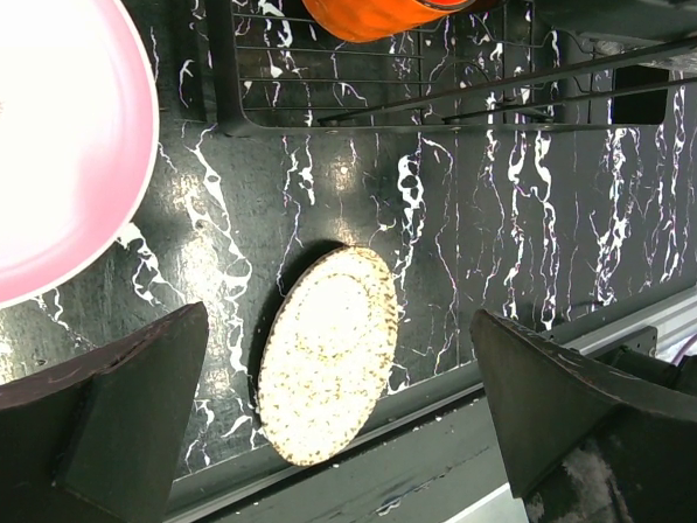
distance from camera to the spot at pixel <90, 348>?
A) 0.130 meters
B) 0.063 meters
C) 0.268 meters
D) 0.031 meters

C

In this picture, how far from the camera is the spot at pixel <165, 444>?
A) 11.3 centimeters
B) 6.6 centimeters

A

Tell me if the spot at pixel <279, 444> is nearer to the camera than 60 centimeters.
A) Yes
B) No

A

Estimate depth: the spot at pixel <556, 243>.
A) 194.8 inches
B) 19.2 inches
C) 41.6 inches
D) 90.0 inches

B

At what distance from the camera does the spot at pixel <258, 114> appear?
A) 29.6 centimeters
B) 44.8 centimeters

A

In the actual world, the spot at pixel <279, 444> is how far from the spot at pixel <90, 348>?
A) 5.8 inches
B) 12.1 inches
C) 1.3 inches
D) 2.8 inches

A

